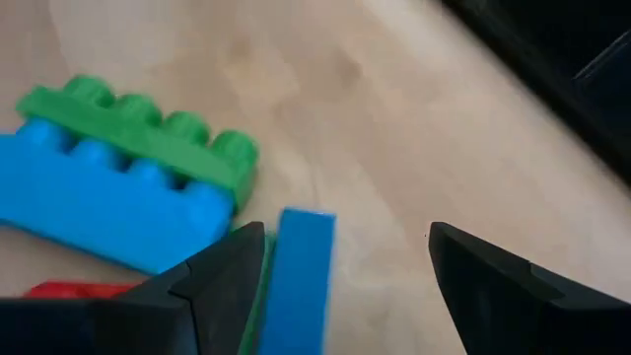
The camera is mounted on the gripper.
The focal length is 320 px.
Given the wrist camera frame, should the end effector be moved up or down to point directly at the slim blue bar @ column 292, row 331? Use a full sentence. Per the wrist feed, pointing the jaws at the slim blue bar @ column 292, row 331 needs a move down.
Side offset from my fingertips to the slim blue bar @ column 292, row 331? Give it in inches. Use a full sentence. The sideways correction needed to align the end effector with the slim blue bar @ column 292, row 331 is 0.9 inches left.
Estimate the sideways and vertical offset of the long green block @ column 170, row 142 from the gripper's line of sight. Give it in inches. Use a full sentence. Along its own axes, the gripper should go toward the long green block @ column 170, row 142 by 3.5 inches left and 0.6 inches up.
The long green block @ column 170, row 142: still ahead of the fingertips after they advance 2 inches in the direction they face? Yes or no? Yes.
Compute the distance along the gripper's forward axis from the finger tips to the slim blue bar @ column 292, row 331. Give it in inches. Use a full sentence. In the gripper's forward direction, the gap from the tips to the slim blue bar @ column 292, row 331 measures 0.7 inches.
